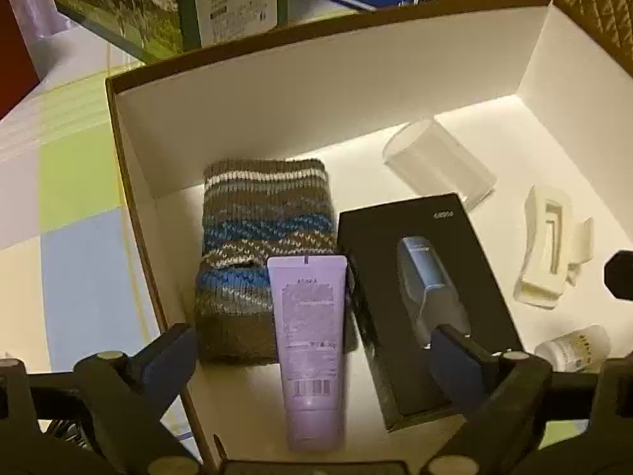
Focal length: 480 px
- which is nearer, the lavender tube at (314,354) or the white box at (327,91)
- The lavender tube.
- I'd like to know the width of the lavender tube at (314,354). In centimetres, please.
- 3.6 cm.
